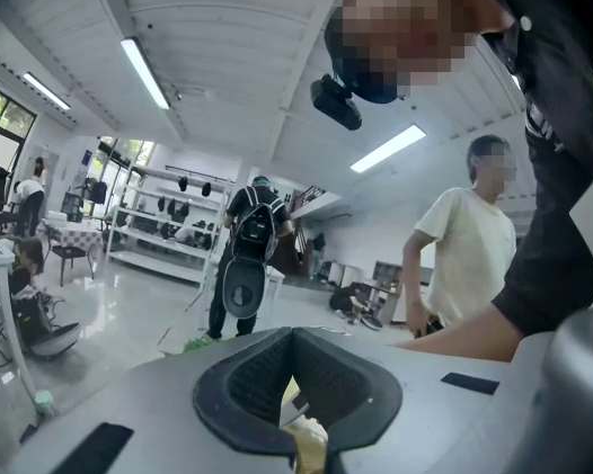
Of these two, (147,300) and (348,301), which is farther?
(348,301)

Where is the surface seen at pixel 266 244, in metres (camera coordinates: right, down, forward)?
(-0.235, 0.062, 1.329)

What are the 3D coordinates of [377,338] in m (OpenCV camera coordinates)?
(1.328, 1.637, 2.389)

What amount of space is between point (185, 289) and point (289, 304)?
1882 mm

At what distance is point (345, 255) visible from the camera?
5.039 meters

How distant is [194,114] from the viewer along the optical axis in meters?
2.271

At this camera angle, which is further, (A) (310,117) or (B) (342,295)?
(B) (342,295)

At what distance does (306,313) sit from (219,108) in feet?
12.196

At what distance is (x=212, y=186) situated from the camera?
275.1 centimetres

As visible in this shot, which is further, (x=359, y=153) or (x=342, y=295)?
(x=342, y=295)

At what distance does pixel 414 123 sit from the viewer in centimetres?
136.4

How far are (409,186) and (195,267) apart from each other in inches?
189.12

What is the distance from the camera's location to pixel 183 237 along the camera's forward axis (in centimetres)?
371.3

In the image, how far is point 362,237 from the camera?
465.7 cm

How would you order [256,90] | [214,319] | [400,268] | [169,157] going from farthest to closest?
[169,157] > [400,268] > [256,90] > [214,319]

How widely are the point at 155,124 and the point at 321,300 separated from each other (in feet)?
17.142

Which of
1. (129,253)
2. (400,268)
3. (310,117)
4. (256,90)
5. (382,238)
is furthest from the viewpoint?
(382,238)

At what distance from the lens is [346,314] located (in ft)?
10.253

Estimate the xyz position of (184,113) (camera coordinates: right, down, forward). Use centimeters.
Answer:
(-189.3, -216.7, 223.0)

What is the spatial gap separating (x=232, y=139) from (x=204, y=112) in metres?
0.794

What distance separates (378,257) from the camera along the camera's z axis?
13.215 ft

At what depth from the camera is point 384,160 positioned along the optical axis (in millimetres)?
2636

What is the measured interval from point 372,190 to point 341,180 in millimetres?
797
